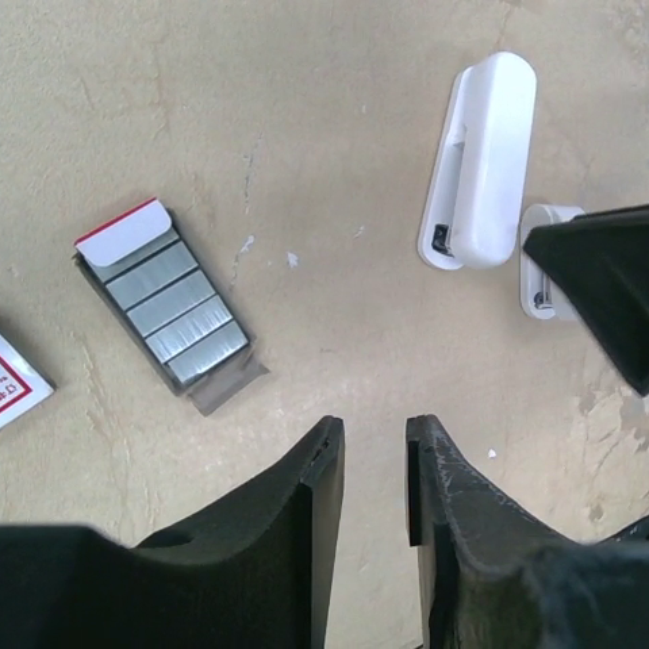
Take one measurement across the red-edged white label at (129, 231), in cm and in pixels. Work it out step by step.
Actual size ≈ 3.4 cm
Edges: (85, 257), (166, 210)
Size in the image = sqrt((166 - 85)^2 + (257 - 210)^2) = 94 px
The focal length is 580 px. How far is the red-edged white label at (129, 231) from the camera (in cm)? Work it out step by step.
Depth = focal length * actual size / size in the image = 580 * 3.4 / 94 = 21.0 cm
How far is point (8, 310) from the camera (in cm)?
21.7
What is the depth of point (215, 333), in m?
0.25
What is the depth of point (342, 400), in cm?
29.2
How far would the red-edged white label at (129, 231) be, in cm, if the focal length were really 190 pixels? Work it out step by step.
Depth = focal length * actual size / size in the image = 190 * 3.4 / 94 = 6.9 cm
